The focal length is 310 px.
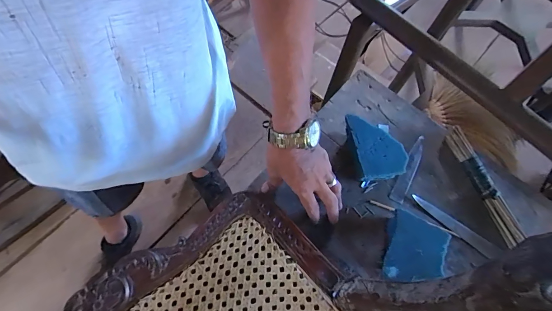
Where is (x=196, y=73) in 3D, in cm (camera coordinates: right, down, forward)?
(-8.7, -9.1, 34.3)

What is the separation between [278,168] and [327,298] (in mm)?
194

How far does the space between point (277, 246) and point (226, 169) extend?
0.862 m

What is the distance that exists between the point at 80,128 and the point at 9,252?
1006 millimetres

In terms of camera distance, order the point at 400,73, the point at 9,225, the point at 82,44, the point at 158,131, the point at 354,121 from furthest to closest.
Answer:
the point at 400,73, the point at 9,225, the point at 354,121, the point at 158,131, the point at 82,44

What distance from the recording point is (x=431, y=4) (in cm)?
114.2

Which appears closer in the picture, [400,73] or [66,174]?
[66,174]

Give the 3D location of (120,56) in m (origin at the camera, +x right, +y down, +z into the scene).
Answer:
(-0.139, -0.088, 0.278)

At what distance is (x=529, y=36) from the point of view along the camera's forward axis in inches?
48.75

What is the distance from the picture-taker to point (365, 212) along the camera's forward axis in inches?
20.92

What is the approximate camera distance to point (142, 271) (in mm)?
449

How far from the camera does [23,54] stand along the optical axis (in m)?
0.241

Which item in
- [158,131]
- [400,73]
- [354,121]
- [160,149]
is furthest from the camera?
[400,73]

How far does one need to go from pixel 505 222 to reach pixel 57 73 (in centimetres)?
64.1

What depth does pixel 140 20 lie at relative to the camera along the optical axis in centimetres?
25.0

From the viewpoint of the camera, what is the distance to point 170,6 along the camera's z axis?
253 millimetres

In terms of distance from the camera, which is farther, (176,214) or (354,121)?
(176,214)

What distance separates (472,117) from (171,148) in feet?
2.962

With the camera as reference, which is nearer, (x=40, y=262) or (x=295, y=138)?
(x=295, y=138)

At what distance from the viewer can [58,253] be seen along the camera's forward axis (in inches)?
42.80

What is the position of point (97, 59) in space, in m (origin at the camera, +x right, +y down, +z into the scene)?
(-0.155, -0.083, 0.271)

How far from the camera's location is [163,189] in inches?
46.91

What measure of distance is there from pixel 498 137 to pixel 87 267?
140.2 cm
